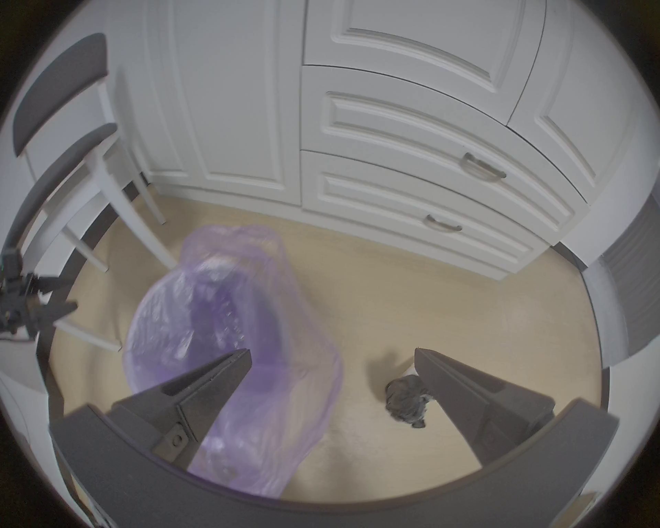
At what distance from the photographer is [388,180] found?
1.245ft

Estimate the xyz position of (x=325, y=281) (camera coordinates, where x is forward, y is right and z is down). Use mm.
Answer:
(492, -13, 46)

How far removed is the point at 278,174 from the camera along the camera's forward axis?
0.442 m

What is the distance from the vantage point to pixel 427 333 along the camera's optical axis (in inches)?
16.93

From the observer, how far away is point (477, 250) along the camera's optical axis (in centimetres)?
45.7

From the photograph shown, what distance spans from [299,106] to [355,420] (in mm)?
671

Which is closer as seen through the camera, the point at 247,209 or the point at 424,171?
the point at 424,171

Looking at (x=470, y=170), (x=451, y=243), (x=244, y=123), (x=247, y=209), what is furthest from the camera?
(x=247, y=209)

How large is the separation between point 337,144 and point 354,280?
347mm

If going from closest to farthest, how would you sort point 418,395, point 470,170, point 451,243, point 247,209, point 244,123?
point 418,395, point 470,170, point 244,123, point 451,243, point 247,209

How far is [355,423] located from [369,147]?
59.0 cm

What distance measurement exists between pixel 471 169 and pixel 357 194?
27.3 cm

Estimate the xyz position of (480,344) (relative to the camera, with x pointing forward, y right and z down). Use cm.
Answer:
(41.6, 45.9, 24.3)

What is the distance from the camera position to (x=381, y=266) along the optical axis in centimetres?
53.4

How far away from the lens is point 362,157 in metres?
0.349

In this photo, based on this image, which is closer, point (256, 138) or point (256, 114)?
point (256, 114)

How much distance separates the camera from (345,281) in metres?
0.496

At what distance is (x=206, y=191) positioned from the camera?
22.13 inches

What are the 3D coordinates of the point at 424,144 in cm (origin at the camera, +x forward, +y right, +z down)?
(28.6, 18.6, -23.7)

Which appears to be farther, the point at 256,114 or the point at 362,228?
the point at 362,228

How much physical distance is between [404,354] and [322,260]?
34.0 cm

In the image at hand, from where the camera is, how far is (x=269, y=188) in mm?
487

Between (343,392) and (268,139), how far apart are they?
0.607m
